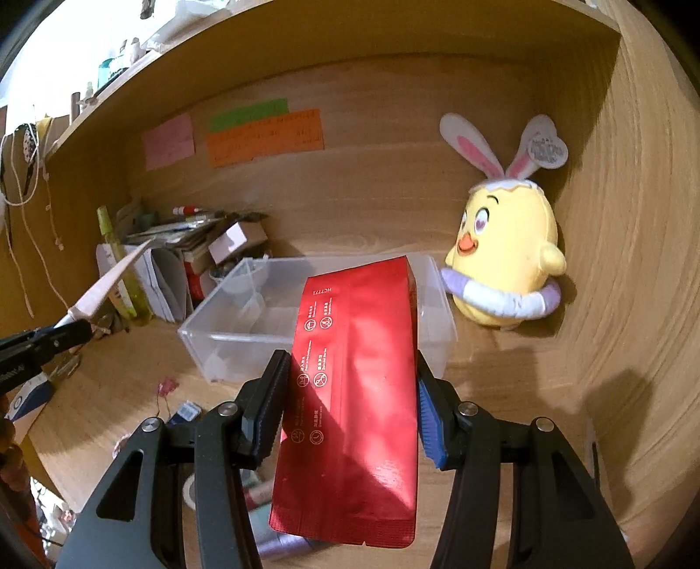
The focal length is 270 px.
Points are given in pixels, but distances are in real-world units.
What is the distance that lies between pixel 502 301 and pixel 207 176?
48.2 cm

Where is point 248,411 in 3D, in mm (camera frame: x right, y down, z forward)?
(-31, 38, 75)

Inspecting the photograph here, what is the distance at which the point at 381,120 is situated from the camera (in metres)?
0.32

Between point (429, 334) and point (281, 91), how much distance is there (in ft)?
1.30

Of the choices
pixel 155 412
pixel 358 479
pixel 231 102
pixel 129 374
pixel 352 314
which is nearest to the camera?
pixel 358 479

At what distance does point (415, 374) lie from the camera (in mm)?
94

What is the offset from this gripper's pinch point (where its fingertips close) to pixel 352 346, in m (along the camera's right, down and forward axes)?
(0.002, -0.014, -0.022)

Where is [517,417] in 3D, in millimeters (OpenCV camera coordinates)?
(159, 118, 193)

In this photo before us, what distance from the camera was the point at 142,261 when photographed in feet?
1.06

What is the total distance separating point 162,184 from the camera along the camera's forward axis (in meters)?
0.42

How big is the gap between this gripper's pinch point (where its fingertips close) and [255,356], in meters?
0.14

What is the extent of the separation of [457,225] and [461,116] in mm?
165

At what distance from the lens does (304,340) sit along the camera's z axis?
117 mm

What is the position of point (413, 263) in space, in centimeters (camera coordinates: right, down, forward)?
(8.5, -3.4, 32.9)

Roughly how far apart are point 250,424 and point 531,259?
10.66 inches

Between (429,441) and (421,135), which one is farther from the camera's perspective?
(421,135)

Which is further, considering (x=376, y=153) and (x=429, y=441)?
(x=376, y=153)

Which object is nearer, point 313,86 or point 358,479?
point 358,479

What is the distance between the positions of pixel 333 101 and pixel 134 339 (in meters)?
0.48

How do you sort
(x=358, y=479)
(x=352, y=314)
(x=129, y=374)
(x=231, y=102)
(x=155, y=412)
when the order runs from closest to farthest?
(x=358, y=479) → (x=352, y=314) → (x=155, y=412) → (x=129, y=374) → (x=231, y=102)

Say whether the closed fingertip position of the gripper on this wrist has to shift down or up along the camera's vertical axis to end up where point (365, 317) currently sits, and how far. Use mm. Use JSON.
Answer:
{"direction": "up", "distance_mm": 25}

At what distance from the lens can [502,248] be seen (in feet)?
0.78

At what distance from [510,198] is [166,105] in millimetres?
525

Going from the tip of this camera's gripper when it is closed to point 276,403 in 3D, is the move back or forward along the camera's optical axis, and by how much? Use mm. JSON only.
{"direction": "back", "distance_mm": 40}

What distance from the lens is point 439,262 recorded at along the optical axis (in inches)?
16.22

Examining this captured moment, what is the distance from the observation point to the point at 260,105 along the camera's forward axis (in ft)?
1.08

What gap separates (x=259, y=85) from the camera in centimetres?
30.9
